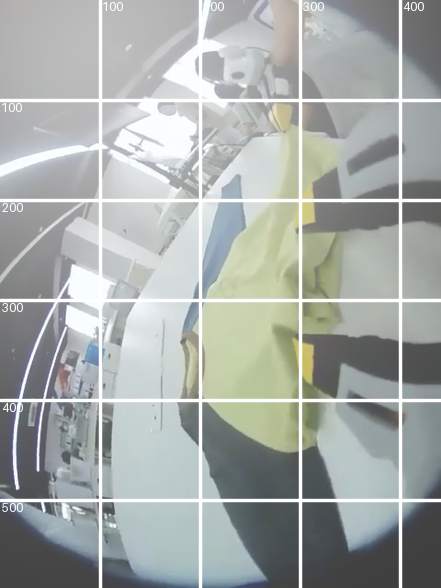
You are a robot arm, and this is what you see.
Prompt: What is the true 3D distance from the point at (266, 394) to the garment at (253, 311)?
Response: 10.3cm

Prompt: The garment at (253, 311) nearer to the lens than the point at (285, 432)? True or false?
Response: false

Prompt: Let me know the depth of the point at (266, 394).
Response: 16.3cm

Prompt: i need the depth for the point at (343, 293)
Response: 14.3cm

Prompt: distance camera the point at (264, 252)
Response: 24.1cm

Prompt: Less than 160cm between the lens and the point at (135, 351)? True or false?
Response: true

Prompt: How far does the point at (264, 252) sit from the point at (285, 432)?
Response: 20.6cm

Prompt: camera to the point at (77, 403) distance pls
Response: 366.5cm

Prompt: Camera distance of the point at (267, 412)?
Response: 15.1cm

